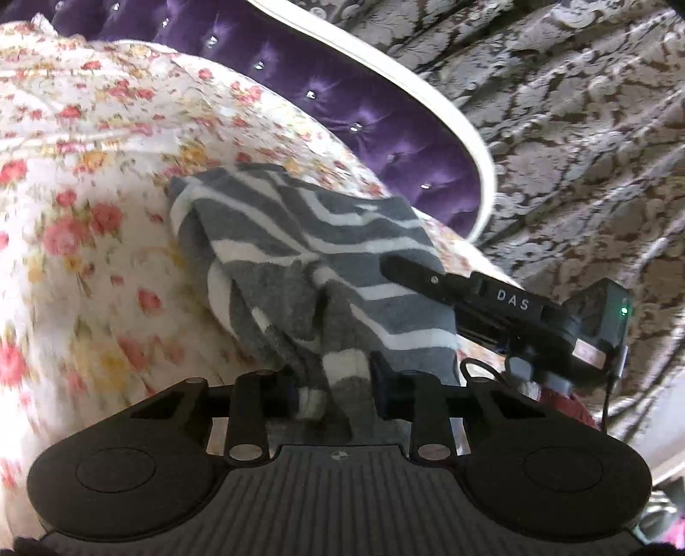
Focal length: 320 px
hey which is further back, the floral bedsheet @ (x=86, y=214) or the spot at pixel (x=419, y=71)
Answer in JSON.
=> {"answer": "spot at pixel (x=419, y=71)"}
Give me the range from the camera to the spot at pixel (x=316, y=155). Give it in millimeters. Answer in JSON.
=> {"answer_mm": 442}
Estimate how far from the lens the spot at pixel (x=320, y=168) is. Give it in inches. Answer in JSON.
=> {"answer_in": 16.6}
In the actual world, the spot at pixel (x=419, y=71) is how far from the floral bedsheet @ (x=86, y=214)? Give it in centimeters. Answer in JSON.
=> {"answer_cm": 57.8}
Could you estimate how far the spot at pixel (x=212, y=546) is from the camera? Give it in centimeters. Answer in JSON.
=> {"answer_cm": 3.5}
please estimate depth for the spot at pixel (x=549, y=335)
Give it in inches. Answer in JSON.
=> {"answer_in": 6.2}
